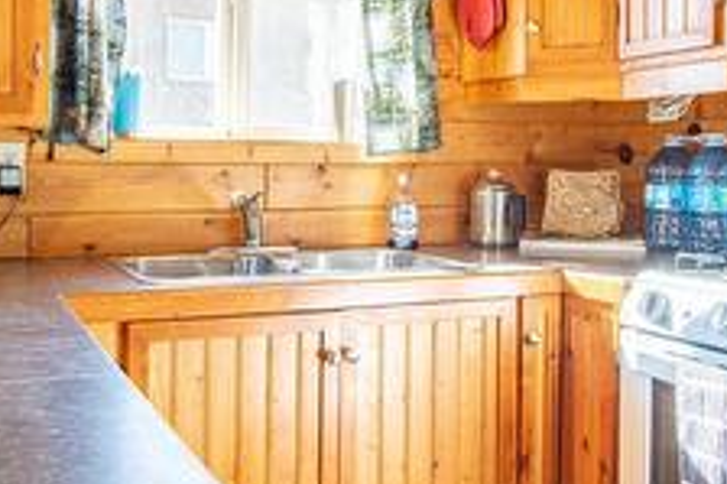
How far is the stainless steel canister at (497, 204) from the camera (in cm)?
278.1
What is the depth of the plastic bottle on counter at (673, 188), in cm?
262.7
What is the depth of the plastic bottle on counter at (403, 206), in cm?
271.3
